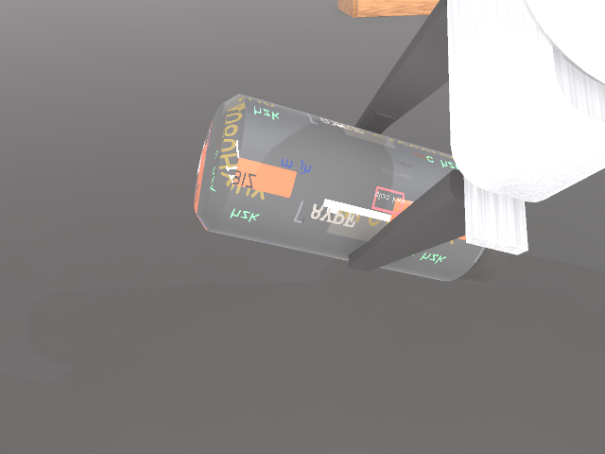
1. Please estimate how far pixel (352, 108) lies from the jar at (322, 187). Answer in meters.
~0.530 meters
2. How far into the scene is the jar at (322, 187), counting from the camera in meters?
~0.262 meters
3. Can you see whether pixel (352, 108) or pixel (236, 188) is farther from the camera?
pixel (352, 108)
